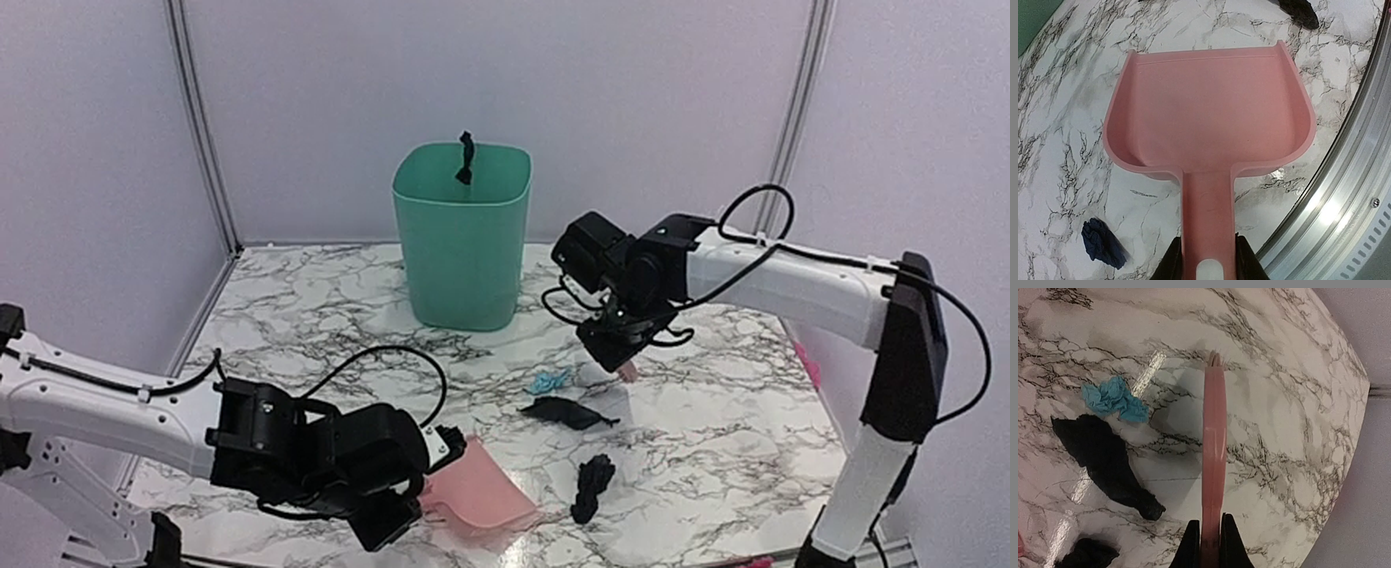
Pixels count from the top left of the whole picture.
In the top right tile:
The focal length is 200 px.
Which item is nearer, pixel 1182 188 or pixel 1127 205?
pixel 1182 188

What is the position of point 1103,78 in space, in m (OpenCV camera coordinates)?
(-0.115, -0.072, 0.187)

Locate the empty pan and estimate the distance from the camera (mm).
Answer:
[1207,110], 146 mm

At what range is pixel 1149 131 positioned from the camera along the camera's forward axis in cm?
14.3

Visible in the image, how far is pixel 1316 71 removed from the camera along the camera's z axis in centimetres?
16.6

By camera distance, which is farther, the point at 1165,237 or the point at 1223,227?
the point at 1165,237

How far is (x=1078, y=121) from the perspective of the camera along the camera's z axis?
188 millimetres

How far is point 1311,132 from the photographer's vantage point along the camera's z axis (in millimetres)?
103

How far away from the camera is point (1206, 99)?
5.86 inches

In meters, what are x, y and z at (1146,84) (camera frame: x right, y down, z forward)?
(-0.052, -0.050, 0.157)

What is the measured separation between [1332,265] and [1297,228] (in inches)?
2.82

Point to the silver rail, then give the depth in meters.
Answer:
[1344, 204], 0.160 meters

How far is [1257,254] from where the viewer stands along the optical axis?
0.166 m

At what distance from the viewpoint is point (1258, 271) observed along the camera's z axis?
62 mm

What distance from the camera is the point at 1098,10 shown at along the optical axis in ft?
0.641

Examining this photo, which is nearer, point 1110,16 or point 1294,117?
point 1294,117

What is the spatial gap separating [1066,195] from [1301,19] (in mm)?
334

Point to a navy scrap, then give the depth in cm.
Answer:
(1103, 242), 16.8 cm

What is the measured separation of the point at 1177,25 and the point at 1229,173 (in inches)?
6.70

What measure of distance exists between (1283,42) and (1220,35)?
6.2 cm
